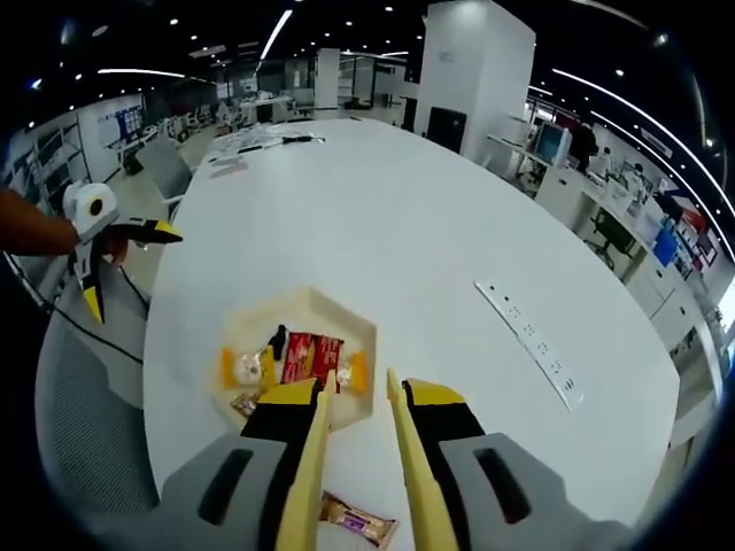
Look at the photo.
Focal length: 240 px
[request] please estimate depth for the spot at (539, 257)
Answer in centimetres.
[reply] Approximately 48.6 cm.
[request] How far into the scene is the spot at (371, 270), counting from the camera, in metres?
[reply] Around 0.413 m.
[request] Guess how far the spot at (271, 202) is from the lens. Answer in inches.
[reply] Around 22.1 in.
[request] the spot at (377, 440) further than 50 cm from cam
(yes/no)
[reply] no
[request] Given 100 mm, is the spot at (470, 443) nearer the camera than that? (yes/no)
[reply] yes
